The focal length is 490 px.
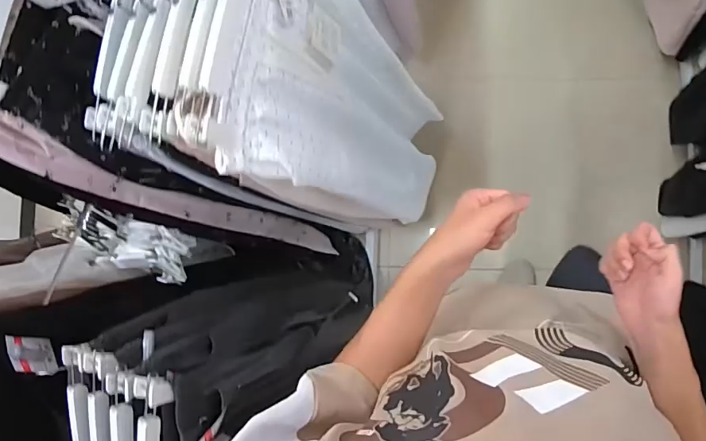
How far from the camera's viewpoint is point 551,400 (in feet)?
1.060

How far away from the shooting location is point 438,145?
1547 millimetres

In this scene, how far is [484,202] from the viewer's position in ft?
1.597

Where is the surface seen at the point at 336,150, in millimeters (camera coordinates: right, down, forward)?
(-24, -101, 711)

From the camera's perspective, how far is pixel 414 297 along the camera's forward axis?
47.7cm

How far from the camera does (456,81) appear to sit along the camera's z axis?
62.40 inches

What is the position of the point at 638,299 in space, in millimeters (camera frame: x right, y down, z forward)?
(296, 96, 454)

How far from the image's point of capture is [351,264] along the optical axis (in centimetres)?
144.5

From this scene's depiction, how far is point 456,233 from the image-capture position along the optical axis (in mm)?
463

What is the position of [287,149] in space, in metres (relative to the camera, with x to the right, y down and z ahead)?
(-0.079, -0.082, 0.576)

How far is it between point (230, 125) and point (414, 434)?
13.74 inches

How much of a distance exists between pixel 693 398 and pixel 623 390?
6.05 inches

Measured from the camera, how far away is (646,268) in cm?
45.9

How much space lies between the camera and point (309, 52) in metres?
0.617
